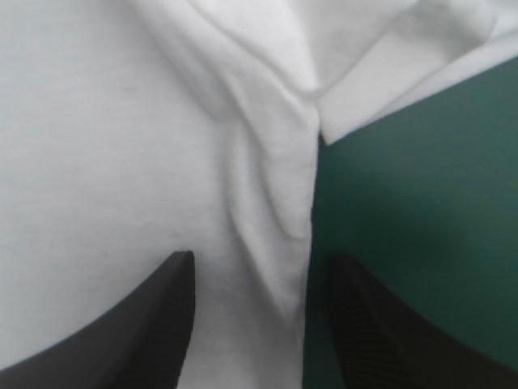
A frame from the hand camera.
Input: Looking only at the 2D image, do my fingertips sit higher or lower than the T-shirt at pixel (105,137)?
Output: Lower
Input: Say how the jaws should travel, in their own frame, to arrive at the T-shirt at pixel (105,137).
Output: Left: 46 mm, up: 42 mm, forward: 11 mm
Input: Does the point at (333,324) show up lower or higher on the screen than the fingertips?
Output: Lower
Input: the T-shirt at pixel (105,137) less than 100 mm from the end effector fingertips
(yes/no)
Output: Yes
